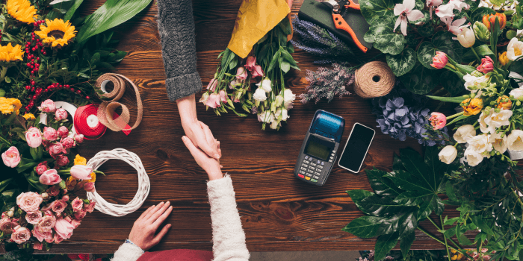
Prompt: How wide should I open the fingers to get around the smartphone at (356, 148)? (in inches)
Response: around 2.4 in

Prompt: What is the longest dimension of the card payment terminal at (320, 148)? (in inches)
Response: around 7.7 in

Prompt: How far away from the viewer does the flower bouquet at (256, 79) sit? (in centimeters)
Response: around 84.0 cm

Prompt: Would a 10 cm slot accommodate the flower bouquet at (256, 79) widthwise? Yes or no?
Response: no

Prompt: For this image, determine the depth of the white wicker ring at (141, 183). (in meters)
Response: around 0.875 m

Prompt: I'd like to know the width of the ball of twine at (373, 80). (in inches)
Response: around 3.8 in

